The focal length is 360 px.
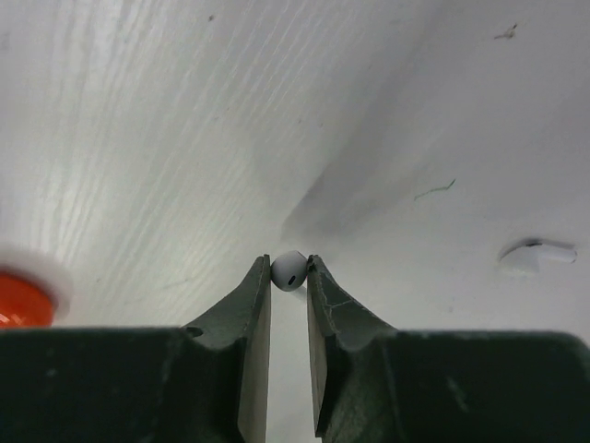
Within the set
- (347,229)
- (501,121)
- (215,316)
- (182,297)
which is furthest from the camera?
(182,297)

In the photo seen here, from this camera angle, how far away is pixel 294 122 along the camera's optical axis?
12.9 cm

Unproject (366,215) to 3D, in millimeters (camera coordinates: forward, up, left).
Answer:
(156, 3, -31)

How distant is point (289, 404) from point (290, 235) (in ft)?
0.575

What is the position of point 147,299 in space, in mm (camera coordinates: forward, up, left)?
(197, -42, 81)

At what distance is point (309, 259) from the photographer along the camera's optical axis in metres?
0.145

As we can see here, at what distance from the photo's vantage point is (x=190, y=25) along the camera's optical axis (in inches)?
4.34

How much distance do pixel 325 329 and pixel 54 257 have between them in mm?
162

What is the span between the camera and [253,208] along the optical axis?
0.155 m

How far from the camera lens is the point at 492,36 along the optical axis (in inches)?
4.33

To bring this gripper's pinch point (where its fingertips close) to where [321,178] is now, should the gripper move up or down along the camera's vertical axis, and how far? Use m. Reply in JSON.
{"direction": "up", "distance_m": 0.034}

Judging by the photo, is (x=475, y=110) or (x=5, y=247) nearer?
(x=475, y=110)

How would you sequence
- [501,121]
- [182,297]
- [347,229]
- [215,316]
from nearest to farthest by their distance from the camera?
1. [215,316]
2. [501,121]
3. [347,229]
4. [182,297]

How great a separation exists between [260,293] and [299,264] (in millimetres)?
41

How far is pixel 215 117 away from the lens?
12.9cm

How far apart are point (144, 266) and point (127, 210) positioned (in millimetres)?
36

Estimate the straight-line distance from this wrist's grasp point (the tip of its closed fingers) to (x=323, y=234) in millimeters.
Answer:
23

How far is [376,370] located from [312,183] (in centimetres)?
11.2

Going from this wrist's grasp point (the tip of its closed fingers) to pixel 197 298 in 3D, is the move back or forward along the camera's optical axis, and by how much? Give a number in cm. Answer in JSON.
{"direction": "forward", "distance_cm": 4.6}

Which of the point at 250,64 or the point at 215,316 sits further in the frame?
the point at 250,64

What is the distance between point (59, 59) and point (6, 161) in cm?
5.4

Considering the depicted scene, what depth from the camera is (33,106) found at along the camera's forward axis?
128 mm

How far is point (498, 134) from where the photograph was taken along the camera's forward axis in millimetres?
130

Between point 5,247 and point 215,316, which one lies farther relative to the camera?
point 5,247

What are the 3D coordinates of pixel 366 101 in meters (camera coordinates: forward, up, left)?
(0.124, 0.042, -0.025)

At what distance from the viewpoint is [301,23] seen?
0.358 ft

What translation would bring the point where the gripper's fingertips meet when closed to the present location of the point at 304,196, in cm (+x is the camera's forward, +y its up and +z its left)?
(0.1, 2.8, -0.6)
